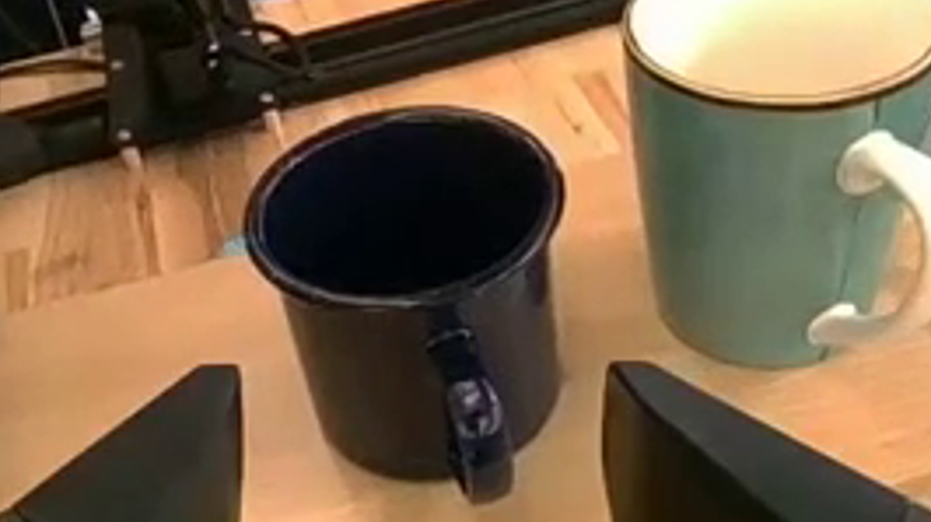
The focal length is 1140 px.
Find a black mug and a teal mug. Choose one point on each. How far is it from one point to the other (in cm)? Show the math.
Black mug: at (404, 211), depth ~ 41.1 cm
Teal mug: at (785, 36), depth ~ 34.2 cm
Gap in the image plane ~ 12.3 cm
Depth gap = 41.1 - 34.2 = 6.9 cm
Total distance = sqrt(gap in the image plane**2 + depth gap**2) = sqrt(12.3**2 + 6.9**2) = 14.1 cm
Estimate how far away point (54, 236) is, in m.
0.784
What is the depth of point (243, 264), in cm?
49.7
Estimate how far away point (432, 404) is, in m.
0.352
